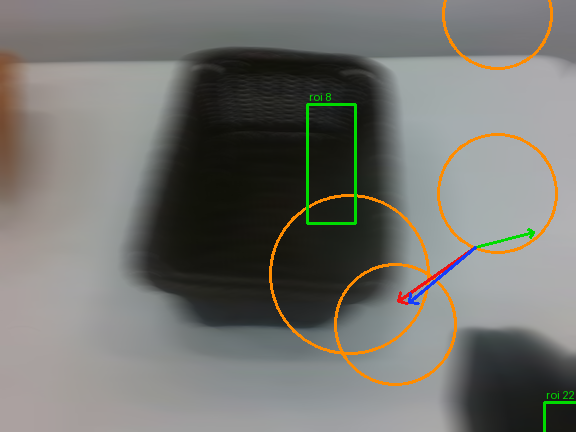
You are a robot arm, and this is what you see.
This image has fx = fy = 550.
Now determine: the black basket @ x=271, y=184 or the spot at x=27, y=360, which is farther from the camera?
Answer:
the black basket @ x=271, y=184
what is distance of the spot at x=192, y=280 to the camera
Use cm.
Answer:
about 38.8 cm
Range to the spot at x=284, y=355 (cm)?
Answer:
about 46.0 cm
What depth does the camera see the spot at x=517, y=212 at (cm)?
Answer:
about 56.5 cm
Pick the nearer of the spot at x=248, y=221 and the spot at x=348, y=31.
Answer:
the spot at x=248, y=221
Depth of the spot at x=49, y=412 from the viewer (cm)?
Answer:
about 43.0 cm
